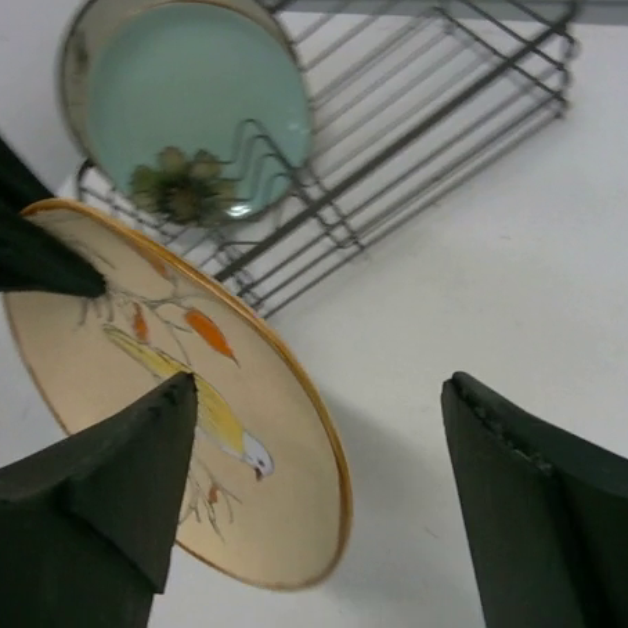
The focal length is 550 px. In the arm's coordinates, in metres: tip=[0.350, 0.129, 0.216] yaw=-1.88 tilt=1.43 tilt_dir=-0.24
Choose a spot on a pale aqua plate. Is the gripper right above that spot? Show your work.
Pale aqua plate: at (192, 100)
Spot straight below the gripper: (498, 521)
Offset right in the picture ≈ -0.171 m
Offset up in the picture ≈ 0.337 m
Picture right, in the arm's axes = (cos(yaw), sin(yaw)) = (cos(-1.88), sin(-1.88)) = (-0.304, -0.953)
Picture up, in the arm's axes = (-sin(yaw), cos(yaw)) = (0.953, -0.304)
Move = offset right × picture right + offset up × picture up = -0.171 × (-0.304, -0.953) + 0.337 × (0.953, -0.304) = (0.373, 0.061) m
Goal = tip + move = (0.350, 0.129) + (0.373, 0.061) = (0.723, 0.190) m
Distance to move = √(0.373² + 0.061²) = 0.378 m
Lined up (within 0.02 m)? 0.378 ≥ 0.02, so no
